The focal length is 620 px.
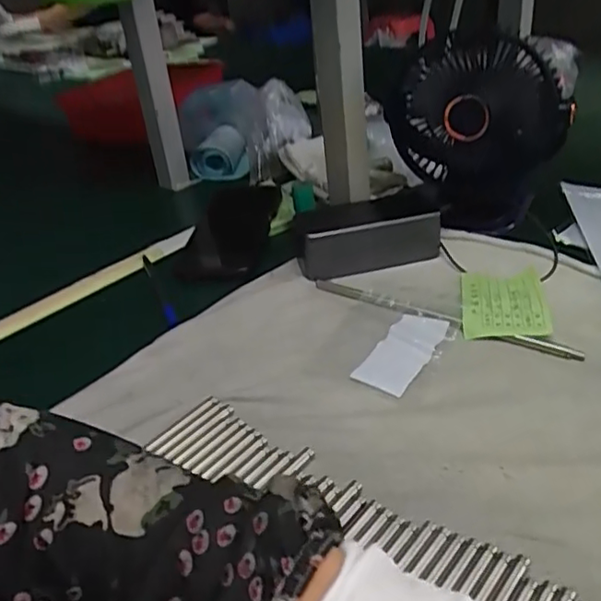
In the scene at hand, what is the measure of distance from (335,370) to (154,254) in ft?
0.99

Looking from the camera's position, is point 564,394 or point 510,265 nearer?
point 564,394

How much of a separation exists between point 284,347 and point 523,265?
0.23 m

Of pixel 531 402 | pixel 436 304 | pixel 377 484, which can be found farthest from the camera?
pixel 436 304

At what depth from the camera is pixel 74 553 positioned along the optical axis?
0.770 ft

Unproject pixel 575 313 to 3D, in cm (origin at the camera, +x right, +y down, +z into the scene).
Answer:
(21.5, 1.0, 48.7)

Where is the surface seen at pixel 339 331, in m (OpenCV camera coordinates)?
(0.031, 0.024, 0.492)

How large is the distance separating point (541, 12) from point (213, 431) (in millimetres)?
1211

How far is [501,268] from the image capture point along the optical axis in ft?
1.82

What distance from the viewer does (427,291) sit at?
1.752 feet

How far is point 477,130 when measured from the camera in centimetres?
56.7

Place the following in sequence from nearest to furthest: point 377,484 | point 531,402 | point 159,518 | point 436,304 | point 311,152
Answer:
point 159,518 → point 377,484 → point 531,402 → point 436,304 → point 311,152

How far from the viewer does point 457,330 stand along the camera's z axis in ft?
1.61

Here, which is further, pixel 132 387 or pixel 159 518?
pixel 132 387

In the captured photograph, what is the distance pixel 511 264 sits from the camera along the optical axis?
558 millimetres

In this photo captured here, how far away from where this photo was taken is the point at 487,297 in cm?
51.3

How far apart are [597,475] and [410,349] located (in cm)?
15.8

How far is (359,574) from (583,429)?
0.22 m

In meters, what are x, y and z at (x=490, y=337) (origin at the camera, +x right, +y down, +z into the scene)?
(0.145, 0.029, 0.475)

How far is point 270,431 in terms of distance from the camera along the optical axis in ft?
1.40

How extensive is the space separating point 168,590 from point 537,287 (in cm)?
39.7

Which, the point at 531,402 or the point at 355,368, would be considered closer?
the point at 531,402

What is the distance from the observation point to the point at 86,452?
256mm
